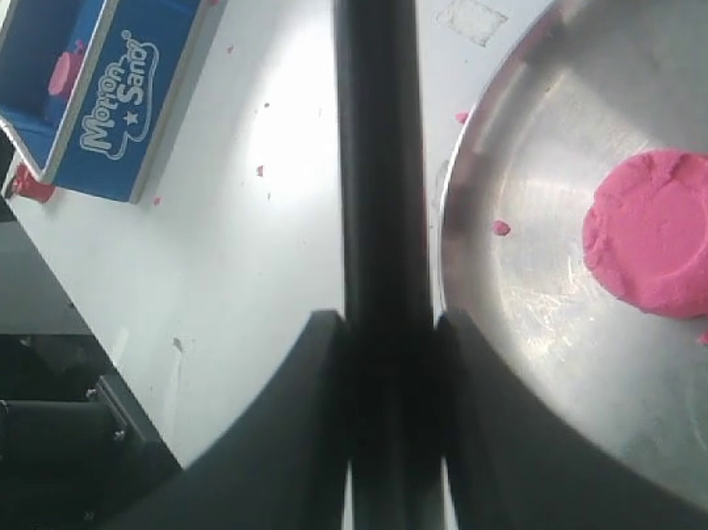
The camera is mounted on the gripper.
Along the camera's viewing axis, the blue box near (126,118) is 685 mm out.
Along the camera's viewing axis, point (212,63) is 648 mm out.
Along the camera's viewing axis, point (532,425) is 78 mm out.
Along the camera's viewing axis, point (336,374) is 99 mm out.
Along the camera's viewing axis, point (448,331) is 105 mm out.
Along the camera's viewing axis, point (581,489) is 67 mm out.
